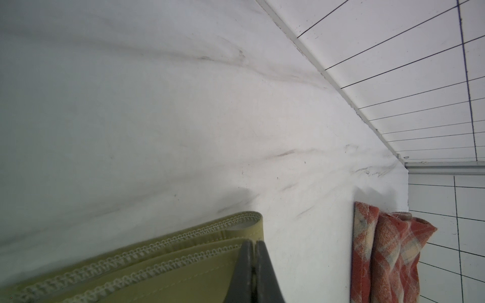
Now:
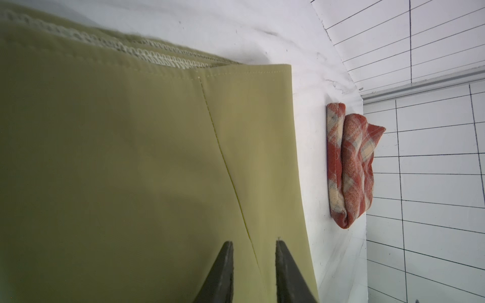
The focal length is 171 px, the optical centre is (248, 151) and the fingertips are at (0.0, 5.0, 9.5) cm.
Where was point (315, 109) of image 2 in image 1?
[338, 214]
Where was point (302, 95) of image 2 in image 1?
[321, 205]
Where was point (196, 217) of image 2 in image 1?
out of view
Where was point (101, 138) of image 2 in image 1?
out of view
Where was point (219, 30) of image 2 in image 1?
[220, 183]
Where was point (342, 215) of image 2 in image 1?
out of view
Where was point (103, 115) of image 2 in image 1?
out of view
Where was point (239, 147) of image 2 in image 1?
out of view
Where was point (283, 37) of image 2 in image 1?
[301, 150]
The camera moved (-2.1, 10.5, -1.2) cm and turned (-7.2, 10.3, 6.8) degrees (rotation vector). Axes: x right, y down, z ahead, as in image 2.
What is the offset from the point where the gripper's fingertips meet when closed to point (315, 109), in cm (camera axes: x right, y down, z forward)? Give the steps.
Match in image 1: (338, 214)
Lens distortion: small, but non-square pixels can throw off triangulation
Depth by eye ≈ 29.0 cm
Right of the camera ≈ 11.3 cm
Down from the camera ≈ -6.7 cm
From the fingertips = (right, down, depth) − fingertips = (11.3, -6.7, 29.0) − (0.0, 5.0, 9.5) = (11.3, -11.7, 19.5) cm
Between the fingers? no
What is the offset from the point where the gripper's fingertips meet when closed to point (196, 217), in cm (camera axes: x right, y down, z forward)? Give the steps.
Match in image 1: out of view, so can't triangulate
Depth by eye ≈ 10.8 cm
Right of the camera ≈ -3.3 cm
Down from the camera ≈ 3.9 cm
From the fingertips = (right, down, depth) − fingertips = (-3.3, 3.9, 10.8) − (0.0, 5.0, 9.5) = (-3.3, -1.1, 1.3) cm
Between the fingers? no
